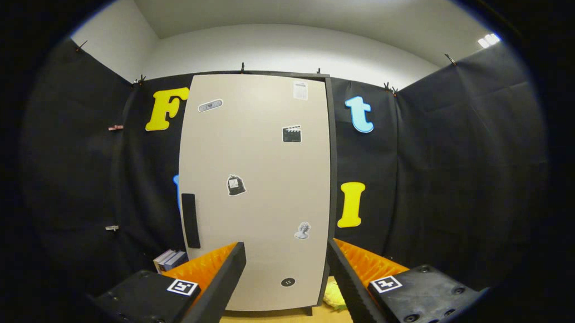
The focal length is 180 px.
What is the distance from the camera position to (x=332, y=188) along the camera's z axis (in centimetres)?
39.8

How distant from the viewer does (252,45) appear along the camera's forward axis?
1094mm

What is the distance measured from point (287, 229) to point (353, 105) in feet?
3.432

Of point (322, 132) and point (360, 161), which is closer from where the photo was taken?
point (322, 132)

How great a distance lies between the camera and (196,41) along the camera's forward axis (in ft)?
3.329

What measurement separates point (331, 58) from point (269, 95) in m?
1.169

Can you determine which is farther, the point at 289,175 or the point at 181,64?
the point at 181,64

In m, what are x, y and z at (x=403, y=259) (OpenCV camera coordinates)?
(0.779, 0.753, 0.816)

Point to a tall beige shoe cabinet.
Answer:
(259,181)

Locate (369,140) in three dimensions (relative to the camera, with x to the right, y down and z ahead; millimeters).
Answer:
(536, -159, 1084)

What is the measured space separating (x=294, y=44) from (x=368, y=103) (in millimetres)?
814

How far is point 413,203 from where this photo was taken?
0.907 metres

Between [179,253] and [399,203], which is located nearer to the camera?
[179,253]

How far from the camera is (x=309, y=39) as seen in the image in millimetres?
1188

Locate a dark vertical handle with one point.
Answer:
(190,220)

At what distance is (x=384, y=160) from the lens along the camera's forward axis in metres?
1.082

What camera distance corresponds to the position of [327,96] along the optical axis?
43.2 cm

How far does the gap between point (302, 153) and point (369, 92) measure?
1.103m

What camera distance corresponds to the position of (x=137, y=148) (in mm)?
768
